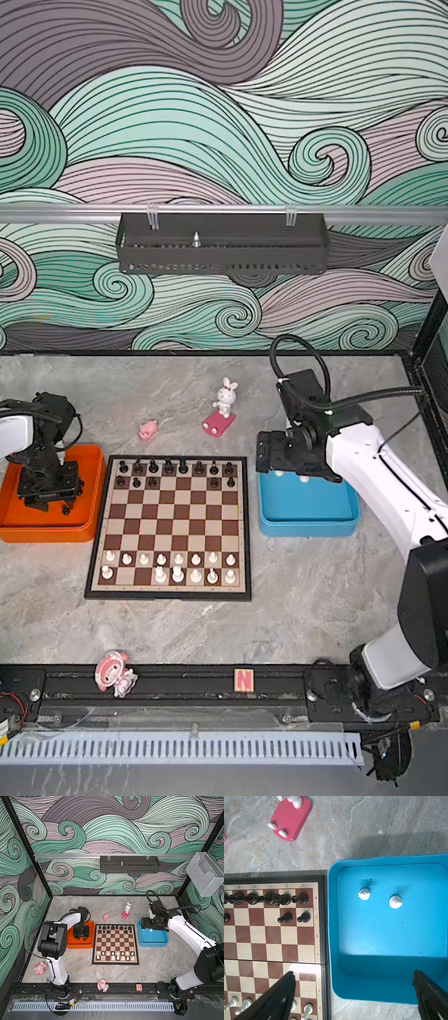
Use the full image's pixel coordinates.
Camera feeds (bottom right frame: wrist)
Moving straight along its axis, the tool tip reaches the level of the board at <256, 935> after 127 mm.
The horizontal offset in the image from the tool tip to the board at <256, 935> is 178 mm to the left.
